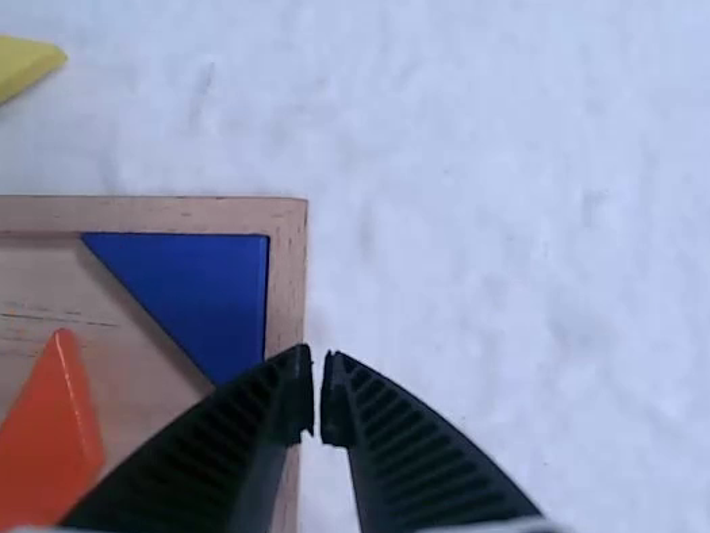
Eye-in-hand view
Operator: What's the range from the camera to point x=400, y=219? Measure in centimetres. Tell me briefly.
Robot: 15.9cm or so.
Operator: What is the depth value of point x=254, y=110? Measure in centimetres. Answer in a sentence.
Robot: Point x=254, y=110 sits about 16.4cm away.
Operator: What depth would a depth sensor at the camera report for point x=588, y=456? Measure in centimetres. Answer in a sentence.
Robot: The camera is 15.0cm from point x=588, y=456.
